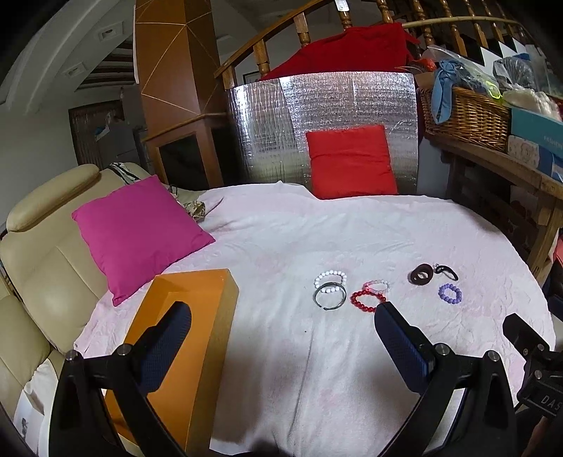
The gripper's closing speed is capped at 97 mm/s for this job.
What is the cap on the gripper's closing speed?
97 mm/s
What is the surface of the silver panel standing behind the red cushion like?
Shiny and quilted or crinkled, like foil
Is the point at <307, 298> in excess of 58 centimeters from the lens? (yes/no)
No.
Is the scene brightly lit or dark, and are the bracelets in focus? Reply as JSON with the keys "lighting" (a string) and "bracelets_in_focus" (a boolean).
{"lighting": "bright", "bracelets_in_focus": true}
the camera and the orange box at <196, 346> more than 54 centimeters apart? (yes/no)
No.
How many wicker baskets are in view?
There is one wicker basket in view.
